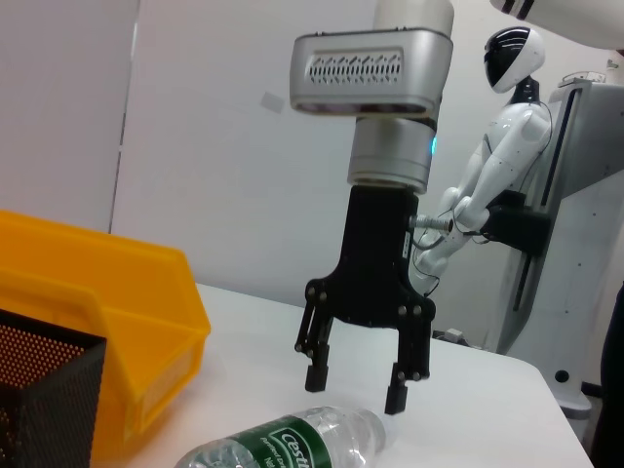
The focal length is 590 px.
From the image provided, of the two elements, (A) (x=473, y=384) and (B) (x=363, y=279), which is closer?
(B) (x=363, y=279)

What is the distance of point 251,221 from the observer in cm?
82.6

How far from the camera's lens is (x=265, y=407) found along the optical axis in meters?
0.514

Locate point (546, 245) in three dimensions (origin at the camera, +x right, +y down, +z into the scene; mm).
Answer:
(777, 29, 1930)

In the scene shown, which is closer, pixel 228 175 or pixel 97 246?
pixel 97 246

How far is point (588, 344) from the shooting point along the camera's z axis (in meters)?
1.962

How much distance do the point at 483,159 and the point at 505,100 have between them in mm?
597

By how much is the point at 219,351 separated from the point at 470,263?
2120 millimetres

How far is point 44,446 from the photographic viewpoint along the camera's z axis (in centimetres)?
28.1

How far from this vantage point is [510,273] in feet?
6.711

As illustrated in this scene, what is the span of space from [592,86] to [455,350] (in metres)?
1.422

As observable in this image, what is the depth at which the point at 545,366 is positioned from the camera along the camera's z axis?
1.983 m

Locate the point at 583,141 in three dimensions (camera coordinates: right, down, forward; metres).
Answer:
(0.866, -0.295, 1.870)

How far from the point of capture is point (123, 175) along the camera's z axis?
32.73 inches

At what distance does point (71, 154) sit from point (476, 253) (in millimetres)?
2117

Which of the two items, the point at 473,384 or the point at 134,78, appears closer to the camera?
the point at 473,384

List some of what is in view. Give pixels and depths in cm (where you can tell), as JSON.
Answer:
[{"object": "bin", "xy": [107, 313]}, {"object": "bottle", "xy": [292, 444], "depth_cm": 35.0}]

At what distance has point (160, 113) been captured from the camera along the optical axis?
81.6 centimetres
